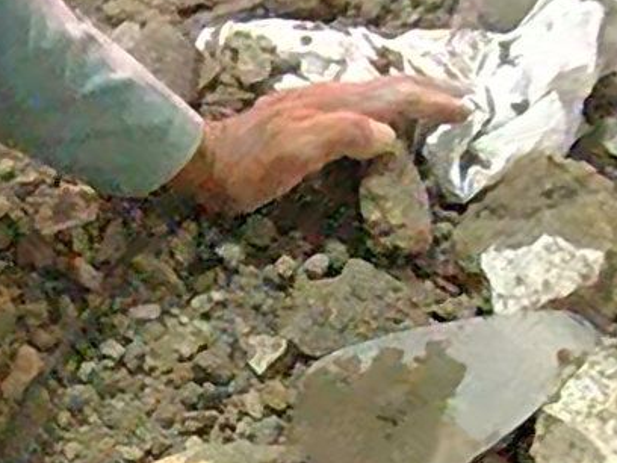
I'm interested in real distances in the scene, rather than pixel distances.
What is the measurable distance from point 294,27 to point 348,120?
8.05 inches

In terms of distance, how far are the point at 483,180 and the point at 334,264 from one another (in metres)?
0.12

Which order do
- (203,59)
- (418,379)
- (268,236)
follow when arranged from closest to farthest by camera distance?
(418,379)
(268,236)
(203,59)

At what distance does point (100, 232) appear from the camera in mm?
561

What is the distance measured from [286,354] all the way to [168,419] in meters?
0.08

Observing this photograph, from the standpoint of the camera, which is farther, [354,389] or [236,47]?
[236,47]

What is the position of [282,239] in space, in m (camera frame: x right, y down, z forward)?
(-0.018, 0.006, 0.549)

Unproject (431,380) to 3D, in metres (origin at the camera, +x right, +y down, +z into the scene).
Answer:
(0.063, 0.080, 0.479)

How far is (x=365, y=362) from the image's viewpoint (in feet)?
1.64

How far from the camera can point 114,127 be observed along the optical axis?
496mm

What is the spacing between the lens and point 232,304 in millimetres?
547

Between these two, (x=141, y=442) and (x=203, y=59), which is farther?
(x=203, y=59)

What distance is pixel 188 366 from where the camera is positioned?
527mm

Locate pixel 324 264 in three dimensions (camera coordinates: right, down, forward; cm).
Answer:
(0.7, 2.1, 54.1)

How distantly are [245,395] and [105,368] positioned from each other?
9.0 cm

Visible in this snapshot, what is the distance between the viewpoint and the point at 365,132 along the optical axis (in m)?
0.52

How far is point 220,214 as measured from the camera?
1.827 ft

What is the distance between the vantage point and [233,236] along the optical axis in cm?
55.4

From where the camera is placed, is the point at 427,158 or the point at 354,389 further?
the point at 427,158

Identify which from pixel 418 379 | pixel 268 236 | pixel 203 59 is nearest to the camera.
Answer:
pixel 418 379

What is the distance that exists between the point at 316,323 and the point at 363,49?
0.24 m

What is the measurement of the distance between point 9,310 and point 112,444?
0.11 meters

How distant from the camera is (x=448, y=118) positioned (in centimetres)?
57.5
